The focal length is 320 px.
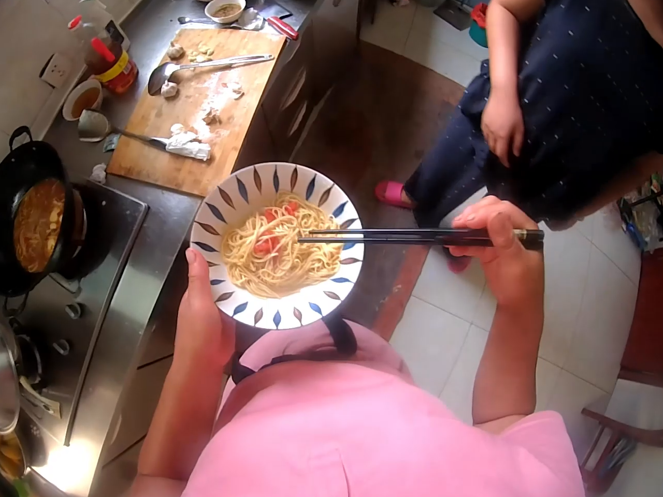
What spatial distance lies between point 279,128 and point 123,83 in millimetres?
562

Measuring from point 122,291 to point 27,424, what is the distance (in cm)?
55.8

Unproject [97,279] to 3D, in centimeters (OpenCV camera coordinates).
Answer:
(-53.1, 7.1, 58.5)

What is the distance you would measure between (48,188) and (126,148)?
227mm

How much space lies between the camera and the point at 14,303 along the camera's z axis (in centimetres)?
39.2

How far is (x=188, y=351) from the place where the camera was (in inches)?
10.70

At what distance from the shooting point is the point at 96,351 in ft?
1.862

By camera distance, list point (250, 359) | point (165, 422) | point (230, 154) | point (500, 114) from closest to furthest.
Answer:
point (165, 422) → point (250, 359) → point (500, 114) → point (230, 154)

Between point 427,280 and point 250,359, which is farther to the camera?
point 427,280

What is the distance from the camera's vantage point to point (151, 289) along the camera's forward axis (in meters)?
0.610

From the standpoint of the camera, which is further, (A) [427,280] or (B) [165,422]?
(A) [427,280]

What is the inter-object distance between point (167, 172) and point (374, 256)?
42.03 inches

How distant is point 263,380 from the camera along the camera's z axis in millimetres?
350

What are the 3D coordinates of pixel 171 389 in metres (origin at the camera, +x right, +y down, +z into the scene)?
(-0.161, 0.149, 0.279)

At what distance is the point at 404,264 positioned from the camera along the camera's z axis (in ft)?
4.770

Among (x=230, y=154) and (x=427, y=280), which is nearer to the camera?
(x=230, y=154)

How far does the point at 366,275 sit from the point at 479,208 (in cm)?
127.5

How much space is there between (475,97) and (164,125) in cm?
72.3

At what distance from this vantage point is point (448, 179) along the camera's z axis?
0.903 m

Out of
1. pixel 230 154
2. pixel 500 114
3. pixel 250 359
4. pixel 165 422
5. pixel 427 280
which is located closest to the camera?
pixel 165 422

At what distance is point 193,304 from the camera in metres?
0.274

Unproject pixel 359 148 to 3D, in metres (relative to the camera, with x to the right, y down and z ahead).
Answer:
(0.154, -0.490, 1.524)

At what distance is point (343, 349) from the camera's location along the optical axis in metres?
0.402
